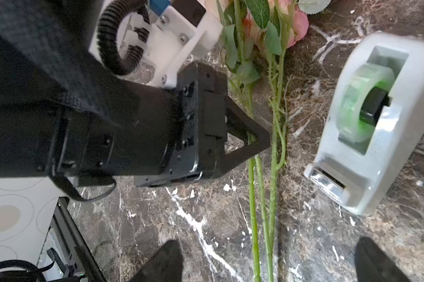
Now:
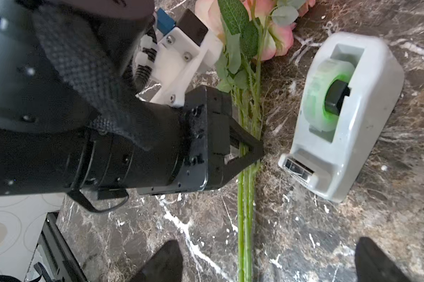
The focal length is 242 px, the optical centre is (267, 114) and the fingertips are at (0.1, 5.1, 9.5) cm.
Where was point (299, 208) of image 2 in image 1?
[322, 217]
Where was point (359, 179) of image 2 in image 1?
[390, 193]
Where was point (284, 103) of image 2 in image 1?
[306, 103]
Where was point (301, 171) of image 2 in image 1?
[329, 183]
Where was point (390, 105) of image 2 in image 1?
out of view
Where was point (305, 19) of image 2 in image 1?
[331, 12]
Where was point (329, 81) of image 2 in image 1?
[367, 89]
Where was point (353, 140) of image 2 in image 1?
[389, 153]
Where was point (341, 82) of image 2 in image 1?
[380, 90]
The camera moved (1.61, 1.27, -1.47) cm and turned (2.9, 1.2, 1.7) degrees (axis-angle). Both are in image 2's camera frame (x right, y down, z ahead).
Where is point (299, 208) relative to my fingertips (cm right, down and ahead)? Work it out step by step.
Match in image 1: (322, 217)
Lens distortion: small
Corrected for the turn = (322, 217) rotated by (-2.9, -1.2, -1.7) degrees = (321, 230)
Disparity in x = 321 - 299 = 22 px
Pixels from centre = 321 - 267 = 54 px
Depth = (focal length · move right - pixels from centre · move ahead) / disparity = (242 · 1.61 - 54 · (-1.47)) / 22 = (389.62 - (-79.38)) / 22 = 469 / 22 = 21.3 cm
Right of the camera ≈ 2.8 cm
Down from the camera ≈ 7.7 cm
From the fingertips = (right, down, depth) - fingertips = (2.8, 7.7, 21.3) - (0.1, 5.1, 9.5) = (2.7, 2.6, 11.8) cm
Would closing now pinch that exact spot? no
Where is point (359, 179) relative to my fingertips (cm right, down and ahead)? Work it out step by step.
Match in image 1: (390, 193)
Lens distortion: small
Corrected for the turn = (390, 193) rotated by (-2.9, -1.2, -1.7) degrees = (388, 202)
Disparity in x = 388 - 359 = 29 px
Pixels from centre = 388 - 267 = 121 px
Depth = (focal length · move right - pixels from centre · move ahead) / disparity = (242 · 1.61 - 121 · (-1.47)) / 29 = (389.62 - (-177.87)) / 29 = 567.49 / 29 = 19.6 cm
Right of the camera ≈ 7.5 cm
Down from the camera ≈ 4.9 cm
From the fingertips = (right, down, depth) - fingertips = (7.5, 4.9, 19.6) - (0.1, 5.1, 9.5) = (7.4, -0.2, 10.1) cm
Would closing now pinch that exact spot? no
